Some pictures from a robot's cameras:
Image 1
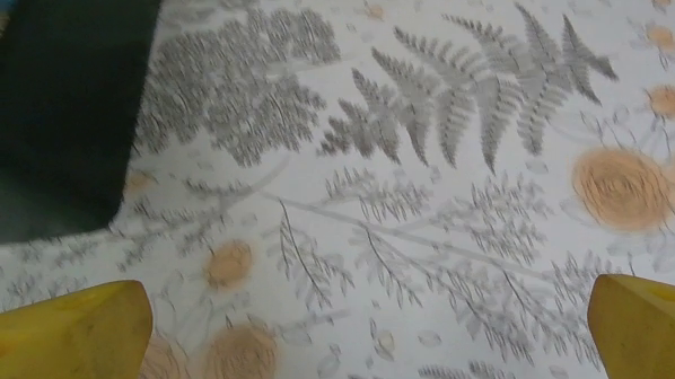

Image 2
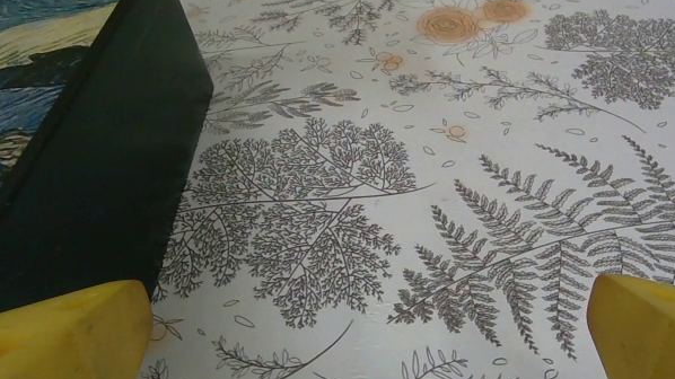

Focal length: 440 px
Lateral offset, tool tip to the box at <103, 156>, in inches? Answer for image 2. 3.5 in left or so.
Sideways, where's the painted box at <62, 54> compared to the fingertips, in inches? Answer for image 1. 4.9 in left to line up with the painted box at <62, 54>.
